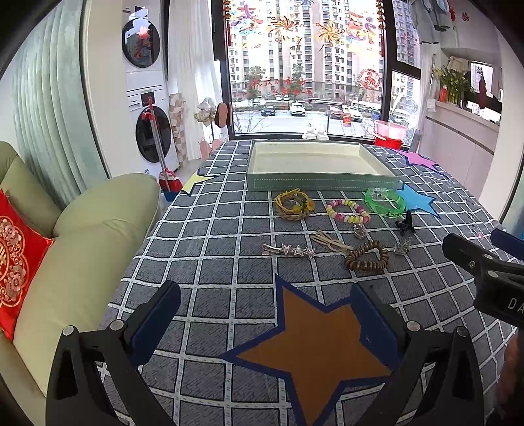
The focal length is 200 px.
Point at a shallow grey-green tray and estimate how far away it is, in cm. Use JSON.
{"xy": [286, 164], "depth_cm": 42.8}
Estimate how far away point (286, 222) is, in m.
0.278
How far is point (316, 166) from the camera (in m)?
0.417
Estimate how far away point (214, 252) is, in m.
0.237
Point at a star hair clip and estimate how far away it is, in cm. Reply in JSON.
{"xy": [268, 250], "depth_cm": 23.4}
